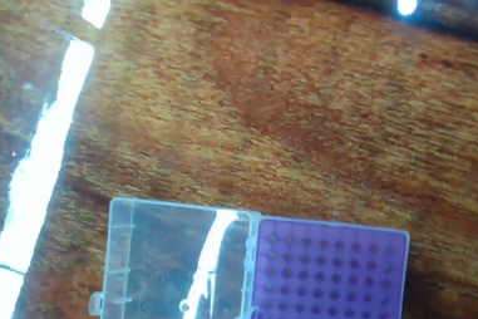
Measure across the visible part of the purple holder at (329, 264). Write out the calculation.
True size ~ 8.0 cm
Opposite edges: (252, 297), (401, 311)
Size in pixels = sqrt((401 - 252)**2 + (311 - 297)**2) = 150 px
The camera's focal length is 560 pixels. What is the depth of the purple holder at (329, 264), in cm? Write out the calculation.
Distance from the camera = focal length * true size / size in pixels = 560 * 8.0 / 150 = 29.9 cm
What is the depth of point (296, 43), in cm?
34.3
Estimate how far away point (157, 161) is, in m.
0.35
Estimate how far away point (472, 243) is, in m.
0.35
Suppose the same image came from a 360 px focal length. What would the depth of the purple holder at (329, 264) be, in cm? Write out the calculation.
Distance from the camera = focal length * true size / size in pixels = 360 * 8.0 / 150 = 19.2 cm
